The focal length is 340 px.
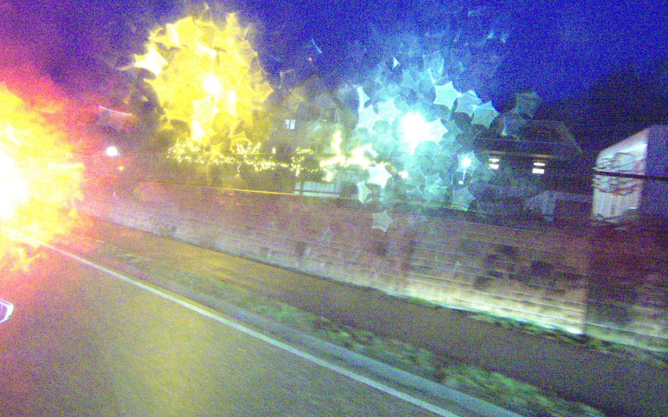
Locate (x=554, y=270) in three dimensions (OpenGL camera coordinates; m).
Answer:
(3.92, -0.90, -6.16)

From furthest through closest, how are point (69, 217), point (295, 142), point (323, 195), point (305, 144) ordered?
point (295, 142) > point (305, 144) > point (323, 195) > point (69, 217)

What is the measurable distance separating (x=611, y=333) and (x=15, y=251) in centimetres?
1104

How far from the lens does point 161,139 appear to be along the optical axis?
1502 inches

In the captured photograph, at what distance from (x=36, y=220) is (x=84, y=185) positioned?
17.3 ft

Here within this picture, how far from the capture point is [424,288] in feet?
21.6

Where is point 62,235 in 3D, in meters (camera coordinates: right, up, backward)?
(-6.68, -0.42, -8.40)

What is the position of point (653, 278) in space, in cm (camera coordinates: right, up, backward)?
(545, -99, -589)

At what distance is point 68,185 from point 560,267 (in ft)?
66.2

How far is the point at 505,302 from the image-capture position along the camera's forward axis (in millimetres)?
6290

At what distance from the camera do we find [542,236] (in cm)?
628

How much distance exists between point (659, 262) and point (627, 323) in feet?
3.79

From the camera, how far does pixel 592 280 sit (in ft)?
19.9

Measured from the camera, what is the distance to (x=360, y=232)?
7342 millimetres

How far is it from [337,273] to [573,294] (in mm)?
4433

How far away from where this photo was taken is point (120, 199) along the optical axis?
1279 cm

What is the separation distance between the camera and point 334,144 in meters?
23.4

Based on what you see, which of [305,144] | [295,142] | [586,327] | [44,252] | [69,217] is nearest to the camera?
[586,327]

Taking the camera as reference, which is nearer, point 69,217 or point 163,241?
point 163,241

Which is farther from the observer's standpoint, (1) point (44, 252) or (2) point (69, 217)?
(2) point (69, 217)

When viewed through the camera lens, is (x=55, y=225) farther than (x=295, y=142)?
No

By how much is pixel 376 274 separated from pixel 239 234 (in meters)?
4.16

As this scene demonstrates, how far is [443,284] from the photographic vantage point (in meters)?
6.52
